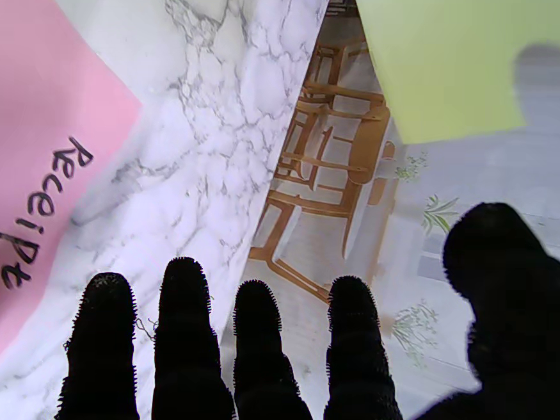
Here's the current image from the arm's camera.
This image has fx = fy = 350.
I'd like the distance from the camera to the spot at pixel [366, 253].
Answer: 64.4 cm
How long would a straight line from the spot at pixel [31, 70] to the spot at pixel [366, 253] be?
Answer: 58.7 cm
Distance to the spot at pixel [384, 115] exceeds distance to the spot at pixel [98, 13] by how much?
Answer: 58.8 cm
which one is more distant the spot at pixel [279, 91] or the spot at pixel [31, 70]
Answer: The spot at pixel [279, 91]
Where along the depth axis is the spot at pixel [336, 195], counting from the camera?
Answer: 71.0 cm
